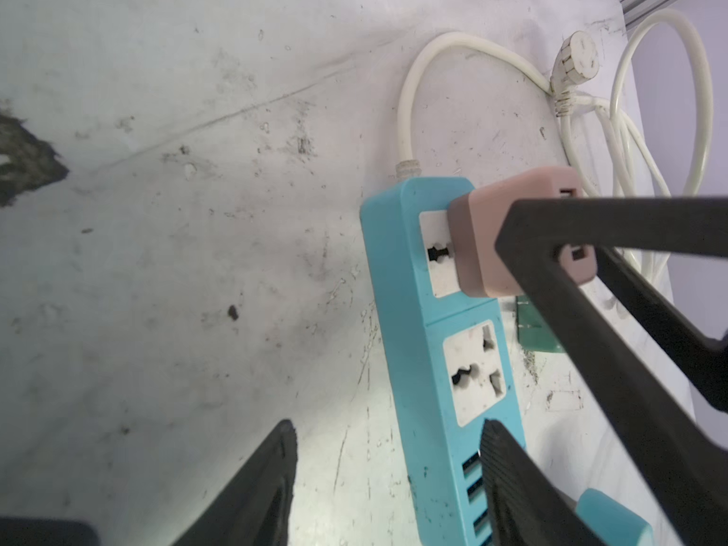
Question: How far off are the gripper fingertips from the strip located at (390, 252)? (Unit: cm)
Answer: 6.6 centimetres, roughly.

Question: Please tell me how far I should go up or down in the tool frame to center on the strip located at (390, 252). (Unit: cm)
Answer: Go 2.9 centimetres up.

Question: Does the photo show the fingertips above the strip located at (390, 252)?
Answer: No.

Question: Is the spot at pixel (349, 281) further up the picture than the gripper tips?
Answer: Yes.

